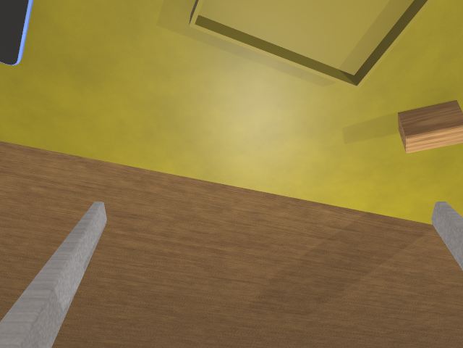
### Is the target, the block, left or right of where the fingers are?
Right.

### Pixel <401, 162>, left or right of the fingertips, and how much? A rough figure will do.
18 cm to the right.

### Okay so which is closer to the fingers, pixel <315, 183> or pixel <215, 30>?
Pixel <215, 30>.

### Advance the TCP 10 cm along its approach direction: would it remain short of the block?
Yes.

